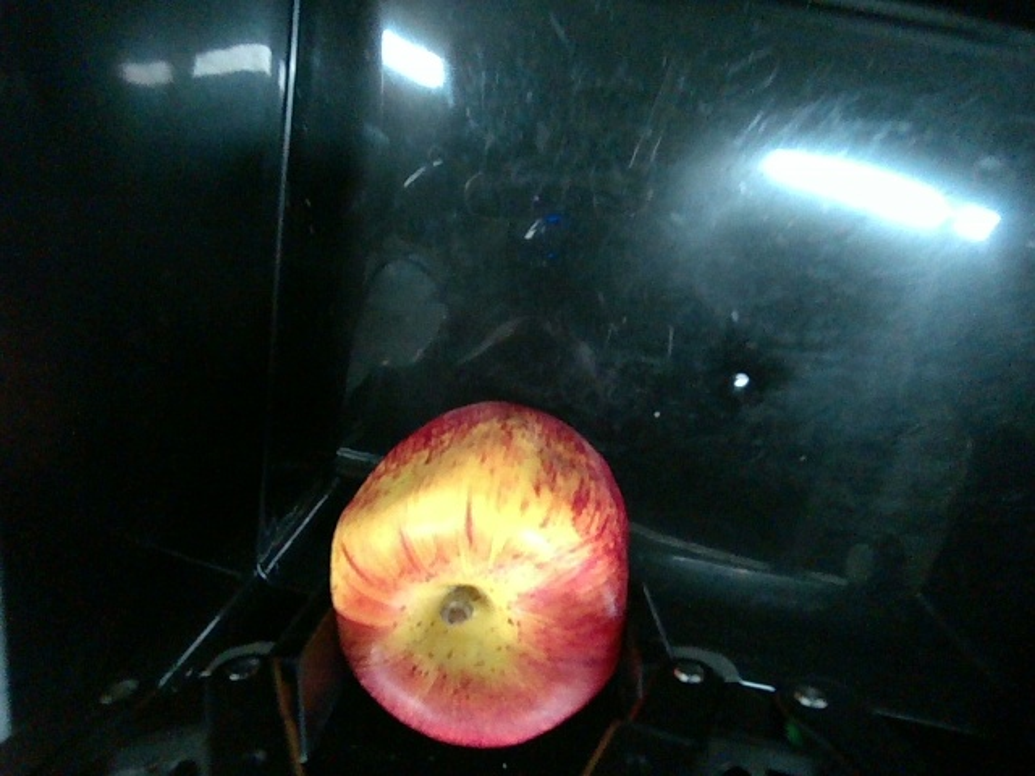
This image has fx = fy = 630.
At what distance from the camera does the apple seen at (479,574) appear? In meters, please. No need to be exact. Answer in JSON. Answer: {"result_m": 0.12}
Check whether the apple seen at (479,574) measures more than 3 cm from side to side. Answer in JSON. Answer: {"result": true}
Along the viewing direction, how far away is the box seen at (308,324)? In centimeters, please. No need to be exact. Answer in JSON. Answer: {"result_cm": 20}
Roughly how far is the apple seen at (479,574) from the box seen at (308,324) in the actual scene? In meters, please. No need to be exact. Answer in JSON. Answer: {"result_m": 0.12}
